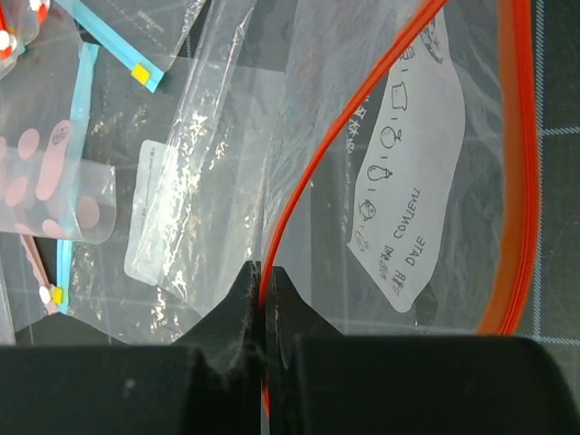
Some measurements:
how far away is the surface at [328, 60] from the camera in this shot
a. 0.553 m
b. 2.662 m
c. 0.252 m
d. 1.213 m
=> c
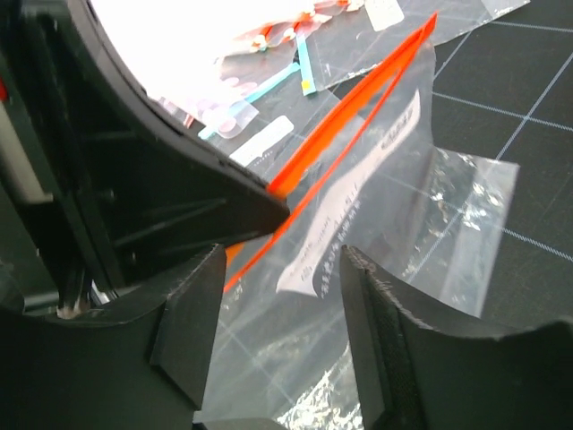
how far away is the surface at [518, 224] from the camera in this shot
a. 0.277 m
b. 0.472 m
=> a
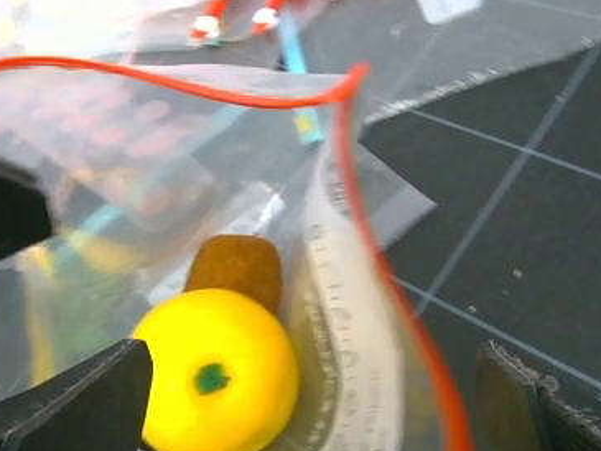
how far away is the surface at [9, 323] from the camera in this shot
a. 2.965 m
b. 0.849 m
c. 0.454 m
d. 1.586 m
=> c
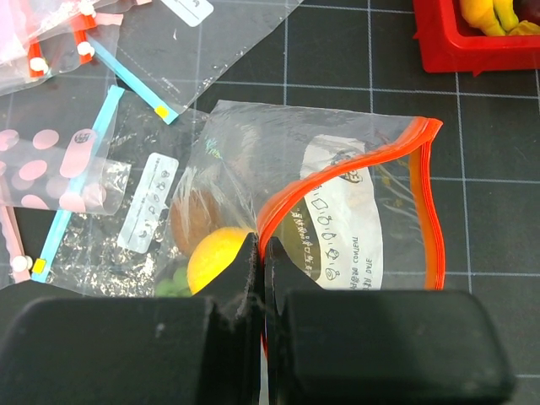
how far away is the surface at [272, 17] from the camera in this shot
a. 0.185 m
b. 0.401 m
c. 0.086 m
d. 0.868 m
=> b
